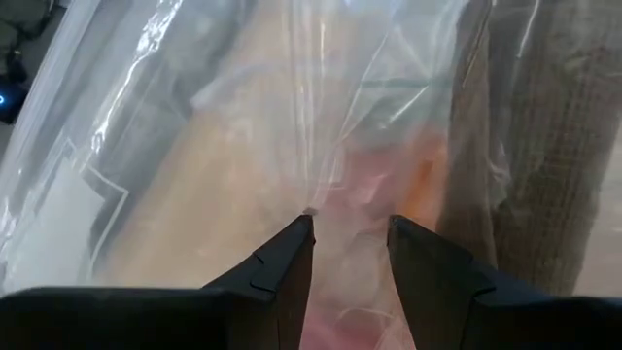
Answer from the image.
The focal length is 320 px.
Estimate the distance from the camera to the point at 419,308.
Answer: 7.9 cm.
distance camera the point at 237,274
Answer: 6.6 cm.
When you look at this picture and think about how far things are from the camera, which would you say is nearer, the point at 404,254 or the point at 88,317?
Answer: The point at 88,317.
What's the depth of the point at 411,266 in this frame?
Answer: 8.4 cm.
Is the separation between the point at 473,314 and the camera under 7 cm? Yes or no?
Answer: Yes.
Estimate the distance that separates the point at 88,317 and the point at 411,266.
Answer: 7.2 cm.
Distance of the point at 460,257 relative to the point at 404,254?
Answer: 1.8 cm.
